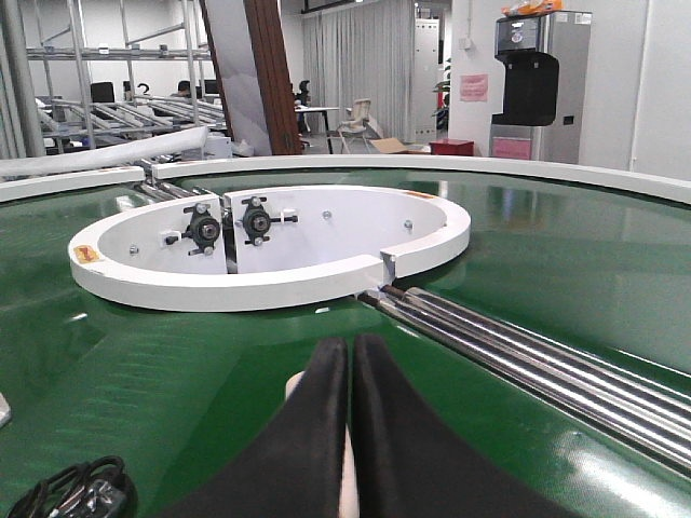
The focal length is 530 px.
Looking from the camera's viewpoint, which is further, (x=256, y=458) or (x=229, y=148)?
(x=229, y=148)

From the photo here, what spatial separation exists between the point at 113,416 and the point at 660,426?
1.420ft

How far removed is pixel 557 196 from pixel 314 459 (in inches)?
49.02

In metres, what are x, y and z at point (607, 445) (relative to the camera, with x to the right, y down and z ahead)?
(0.192, 0.151, 0.394)

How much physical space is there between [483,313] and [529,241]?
31.6 cm

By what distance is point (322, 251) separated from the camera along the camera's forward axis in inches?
46.06

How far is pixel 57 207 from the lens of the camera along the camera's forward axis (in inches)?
47.96

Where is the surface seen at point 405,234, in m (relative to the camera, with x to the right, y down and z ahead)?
(0.121, -0.010, 1.077)

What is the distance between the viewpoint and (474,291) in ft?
2.26

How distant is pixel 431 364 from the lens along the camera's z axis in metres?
0.51

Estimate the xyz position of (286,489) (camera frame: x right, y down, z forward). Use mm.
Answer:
(-7, 30, 63)

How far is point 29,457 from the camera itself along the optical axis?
39.8 cm

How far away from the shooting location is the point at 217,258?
1.11 meters

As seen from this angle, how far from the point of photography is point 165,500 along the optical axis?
0.36 m

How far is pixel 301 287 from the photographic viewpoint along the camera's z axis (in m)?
0.63

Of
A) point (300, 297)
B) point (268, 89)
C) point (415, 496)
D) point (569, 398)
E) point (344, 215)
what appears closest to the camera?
point (415, 496)

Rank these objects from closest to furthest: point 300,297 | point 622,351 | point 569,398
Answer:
point 569,398 → point 622,351 → point 300,297

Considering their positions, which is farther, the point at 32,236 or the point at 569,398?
the point at 32,236

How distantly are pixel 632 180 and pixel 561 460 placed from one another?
3.410 feet

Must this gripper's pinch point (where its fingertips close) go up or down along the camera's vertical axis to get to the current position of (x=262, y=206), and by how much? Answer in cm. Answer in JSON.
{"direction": "up", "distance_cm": 10.1}

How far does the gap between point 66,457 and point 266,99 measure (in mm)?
1809

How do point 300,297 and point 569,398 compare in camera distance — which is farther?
point 300,297

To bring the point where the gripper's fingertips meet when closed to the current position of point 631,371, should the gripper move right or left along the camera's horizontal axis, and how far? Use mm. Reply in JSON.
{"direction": "right", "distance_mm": 261}

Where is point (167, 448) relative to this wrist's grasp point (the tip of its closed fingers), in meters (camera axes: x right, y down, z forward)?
(-0.134, 0.128, 0.284)

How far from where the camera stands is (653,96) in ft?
10.70

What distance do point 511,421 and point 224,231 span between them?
0.80m

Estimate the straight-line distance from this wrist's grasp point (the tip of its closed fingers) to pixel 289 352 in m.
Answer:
0.43
